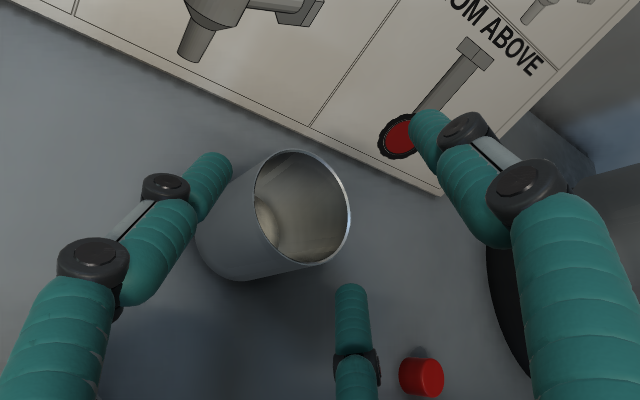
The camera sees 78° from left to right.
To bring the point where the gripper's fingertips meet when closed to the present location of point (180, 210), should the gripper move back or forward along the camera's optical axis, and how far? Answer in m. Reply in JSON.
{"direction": "back", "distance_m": 0.045}

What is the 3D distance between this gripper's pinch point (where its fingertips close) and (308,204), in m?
0.067

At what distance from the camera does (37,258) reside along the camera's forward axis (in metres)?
0.179

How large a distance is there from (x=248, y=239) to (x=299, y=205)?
0.062 m

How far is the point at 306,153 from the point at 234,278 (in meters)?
0.084

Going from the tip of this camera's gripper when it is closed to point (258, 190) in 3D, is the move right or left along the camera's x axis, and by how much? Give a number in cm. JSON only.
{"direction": "left", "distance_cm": 4.3}

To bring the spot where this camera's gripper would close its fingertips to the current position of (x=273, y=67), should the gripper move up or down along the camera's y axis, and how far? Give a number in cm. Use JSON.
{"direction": "up", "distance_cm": 8.9}

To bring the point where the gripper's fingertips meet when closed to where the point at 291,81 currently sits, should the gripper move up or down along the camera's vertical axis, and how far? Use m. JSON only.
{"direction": "up", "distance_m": 0.083}

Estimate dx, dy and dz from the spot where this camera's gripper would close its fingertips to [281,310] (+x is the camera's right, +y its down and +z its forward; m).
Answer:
(-0.028, 0.063, 0.081)

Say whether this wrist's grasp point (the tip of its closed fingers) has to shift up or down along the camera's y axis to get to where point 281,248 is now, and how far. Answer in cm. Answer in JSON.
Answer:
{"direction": "down", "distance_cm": 2.5}

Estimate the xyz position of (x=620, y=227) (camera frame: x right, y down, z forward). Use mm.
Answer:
(246, 23, 326)

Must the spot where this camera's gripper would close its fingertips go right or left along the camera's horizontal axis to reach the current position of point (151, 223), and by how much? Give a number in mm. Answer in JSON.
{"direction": "left", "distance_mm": 51}

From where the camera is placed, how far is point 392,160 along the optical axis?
12.99 inches

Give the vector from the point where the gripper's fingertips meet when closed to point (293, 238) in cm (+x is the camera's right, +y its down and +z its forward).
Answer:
(-2.0, 1.8, 7.8)

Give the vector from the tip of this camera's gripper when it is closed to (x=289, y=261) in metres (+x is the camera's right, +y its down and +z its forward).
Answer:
(-0.018, 0.022, 0.012)

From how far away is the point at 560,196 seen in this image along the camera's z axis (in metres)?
0.074

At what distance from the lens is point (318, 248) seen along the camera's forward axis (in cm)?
21.5

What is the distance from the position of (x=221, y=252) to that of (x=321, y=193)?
2.46 inches

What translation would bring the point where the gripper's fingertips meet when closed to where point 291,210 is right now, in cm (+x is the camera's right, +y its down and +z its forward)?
(-2.2, 0.1, 7.9)

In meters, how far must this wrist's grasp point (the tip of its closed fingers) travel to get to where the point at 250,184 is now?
0.040
